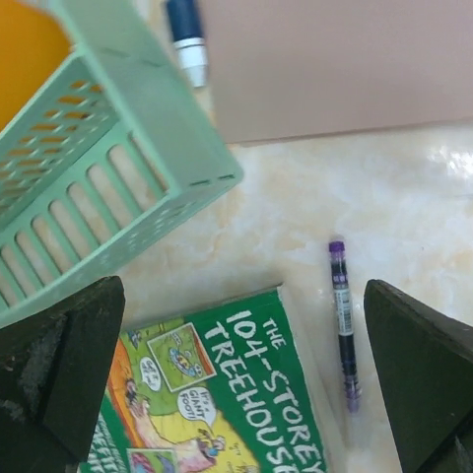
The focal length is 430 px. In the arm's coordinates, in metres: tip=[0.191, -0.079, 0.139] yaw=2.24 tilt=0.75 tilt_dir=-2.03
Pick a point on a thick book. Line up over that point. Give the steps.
Thick book: at (206, 411)
Spot straight below the gripper: (316, 229)
Offset right in the image ≈ -0.062 m
Offset up in the image ≈ -0.122 m
Image right, in the arm's axes = (cos(yaw), sin(yaw)) = (cos(2.24), sin(2.24)) = (-0.620, 0.784)
Image up, in the arm's axes = (-sin(yaw), cos(yaw)) = (-0.784, -0.620)
Move = offset right × image right + offset up × image up = -0.062 × (-0.620, 0.784) + (-0.122) × (-0.784, -0.620) = (0.134, 0.027) m
New position = tip + move = (0.191, -0.079) + (0.134, 0.027) = (0.325, -0.052) m
Distance to move = √(0.134² + 0.027²) = 0.137 m
Lined up before moving (within 0.02 m)? 0.137 ≥ 0.02, so no
